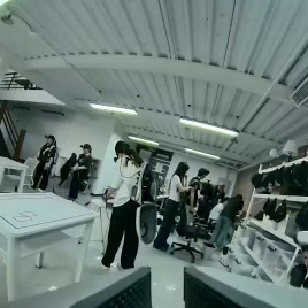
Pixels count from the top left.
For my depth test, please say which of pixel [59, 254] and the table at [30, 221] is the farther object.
Pixel [59, 254], it's more distant.
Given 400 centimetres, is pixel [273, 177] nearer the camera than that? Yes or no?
yes
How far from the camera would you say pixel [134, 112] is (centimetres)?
Looks like 363.3 centimetres.
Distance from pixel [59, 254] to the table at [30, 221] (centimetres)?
The distance is about 129.2 centimetres.
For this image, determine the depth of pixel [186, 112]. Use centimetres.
It's about 385.9 centimetres away.
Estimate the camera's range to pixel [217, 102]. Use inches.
Pixel [217, 102] sits about 120.4 inches away.
